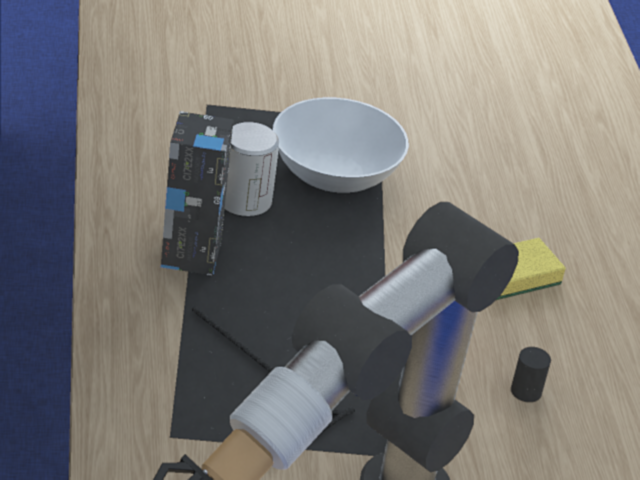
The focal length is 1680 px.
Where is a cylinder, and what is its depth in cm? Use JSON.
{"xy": [530, 374], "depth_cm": 202.6}
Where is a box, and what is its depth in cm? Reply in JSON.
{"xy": [196, 192], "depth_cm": 209.1}
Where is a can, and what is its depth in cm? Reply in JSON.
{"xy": [251, 169], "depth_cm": 222.2}
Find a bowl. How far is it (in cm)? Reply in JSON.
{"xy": [340, 143], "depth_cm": 241.9}
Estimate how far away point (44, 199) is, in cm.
330.5
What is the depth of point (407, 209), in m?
2.333
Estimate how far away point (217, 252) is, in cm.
218.9
